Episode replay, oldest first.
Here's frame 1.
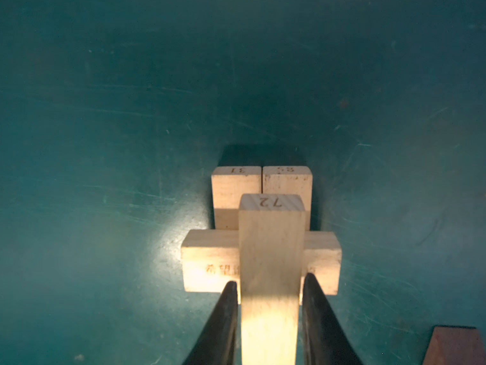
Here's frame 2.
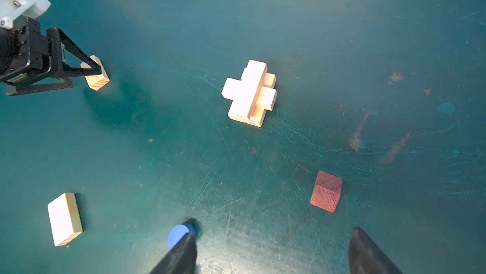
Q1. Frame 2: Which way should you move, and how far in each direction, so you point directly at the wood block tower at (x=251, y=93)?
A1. 1.4 centimetres to the left / 0.3 centimetres up.

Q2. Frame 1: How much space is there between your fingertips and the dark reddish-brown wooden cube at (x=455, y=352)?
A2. 14.8 centimetres.

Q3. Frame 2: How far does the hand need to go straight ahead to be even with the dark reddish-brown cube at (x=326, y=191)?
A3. 11.7 centimetres.

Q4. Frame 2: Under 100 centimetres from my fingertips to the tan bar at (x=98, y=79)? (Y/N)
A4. Y.

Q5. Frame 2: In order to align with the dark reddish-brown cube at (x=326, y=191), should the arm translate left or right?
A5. Right.

